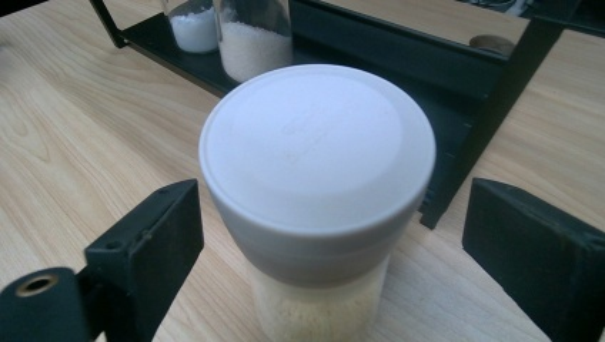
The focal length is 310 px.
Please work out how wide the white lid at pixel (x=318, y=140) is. 5.0 centimeters
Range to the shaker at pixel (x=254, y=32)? 22.2 centimeters
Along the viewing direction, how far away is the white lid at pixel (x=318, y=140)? 6.8 centimeters
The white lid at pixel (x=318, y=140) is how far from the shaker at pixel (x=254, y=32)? 18.4 centimeters
